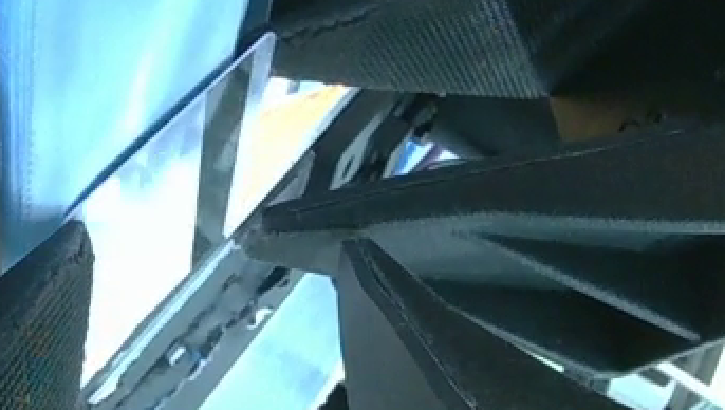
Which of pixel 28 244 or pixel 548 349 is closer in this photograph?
pixel 28 244

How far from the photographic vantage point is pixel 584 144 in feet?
0.487

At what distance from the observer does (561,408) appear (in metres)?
0.080

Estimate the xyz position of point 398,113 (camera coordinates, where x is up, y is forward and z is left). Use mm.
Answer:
(35, 347, -12)

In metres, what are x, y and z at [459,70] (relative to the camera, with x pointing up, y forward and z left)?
(0.028, 0.189, -0.019)

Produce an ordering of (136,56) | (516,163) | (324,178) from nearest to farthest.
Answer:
1. (136,56)
2. (516,163)
3. (324,178)

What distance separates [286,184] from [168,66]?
0.460 ft

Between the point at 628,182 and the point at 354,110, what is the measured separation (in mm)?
174

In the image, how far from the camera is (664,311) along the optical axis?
0.171m

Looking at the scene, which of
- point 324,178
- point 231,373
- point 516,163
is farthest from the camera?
point 231,373

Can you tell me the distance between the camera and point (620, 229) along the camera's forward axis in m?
0.160

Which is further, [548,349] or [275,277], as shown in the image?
[275,277]

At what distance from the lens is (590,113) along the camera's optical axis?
0.659 ft

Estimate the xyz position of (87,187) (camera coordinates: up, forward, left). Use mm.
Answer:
(3, 139, 43)

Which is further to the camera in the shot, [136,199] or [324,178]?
[324,178]

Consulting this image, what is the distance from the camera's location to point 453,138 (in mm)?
365

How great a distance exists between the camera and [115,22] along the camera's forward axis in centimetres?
11.7

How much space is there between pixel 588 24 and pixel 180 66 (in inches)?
3.23

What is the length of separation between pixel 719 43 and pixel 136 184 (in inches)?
4.30

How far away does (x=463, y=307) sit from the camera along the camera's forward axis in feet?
0.582

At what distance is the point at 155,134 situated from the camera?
5.87 inches

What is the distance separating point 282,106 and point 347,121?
0.104 metres

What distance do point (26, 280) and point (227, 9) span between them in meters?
0.059
